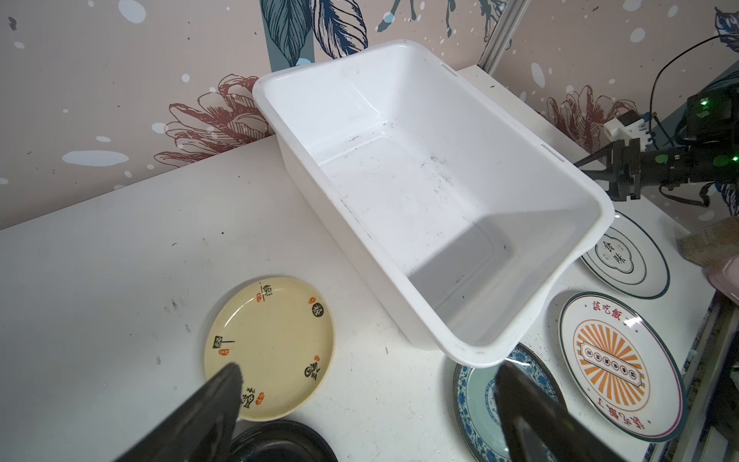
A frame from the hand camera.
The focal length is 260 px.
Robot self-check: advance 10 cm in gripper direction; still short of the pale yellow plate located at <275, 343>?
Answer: yes
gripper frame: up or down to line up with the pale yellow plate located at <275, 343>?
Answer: down
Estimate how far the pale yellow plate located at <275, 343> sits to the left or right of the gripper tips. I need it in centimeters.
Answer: 11.3 cm left
